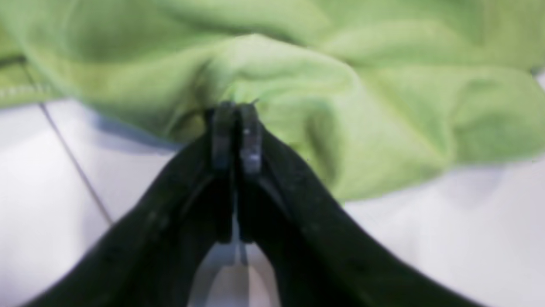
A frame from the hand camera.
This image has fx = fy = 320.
Input: What depth would a depth sensor at the camera report for the spot at pixel (7, 152)?
Output: ~3.5in.
Input: Checking: how far is the spot at pixel (531, 174) from the spot at pixel (7, 152)?
Output: ~8.5in.
Input: Estimate the camera's range to the spot at pixel (64, 259).
Output: ~3.7in.
Input: How far back from the lens is the spot at pixel (460, 170)?
Output: ~5.9in.
Input: Please verify whether the lens is less than 7in from the spot at pixel (70, 159).
Output: Yes.
